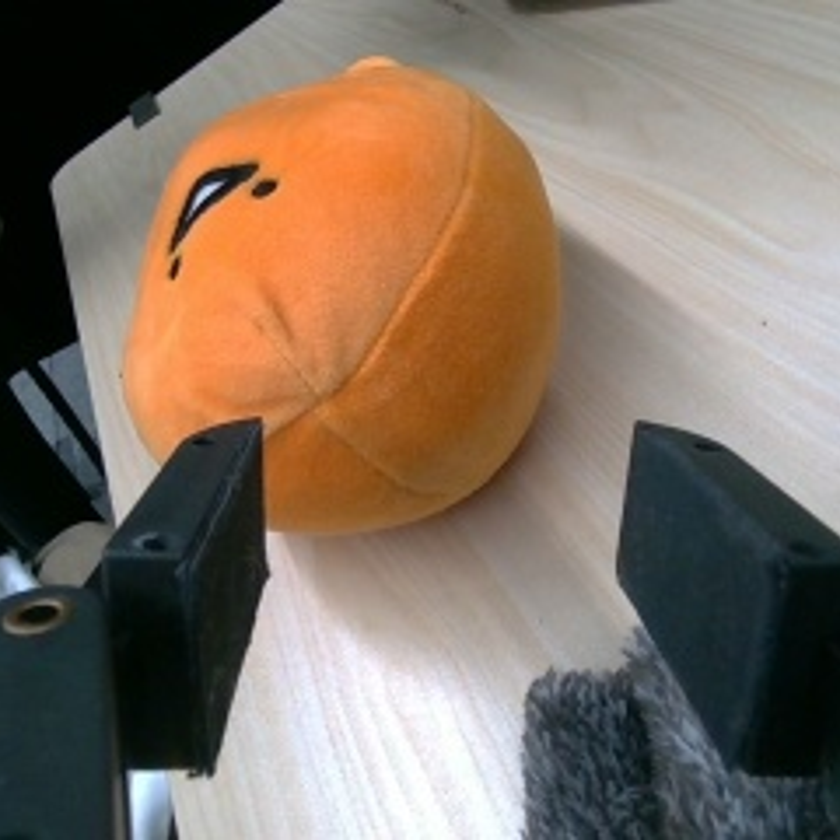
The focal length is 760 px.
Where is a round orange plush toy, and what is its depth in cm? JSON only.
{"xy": [365, 278], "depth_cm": 15.3}
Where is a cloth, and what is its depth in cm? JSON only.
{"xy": [680, 750], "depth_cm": 12.1}
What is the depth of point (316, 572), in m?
0.226
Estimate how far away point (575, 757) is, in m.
0.145
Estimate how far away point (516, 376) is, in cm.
17.3
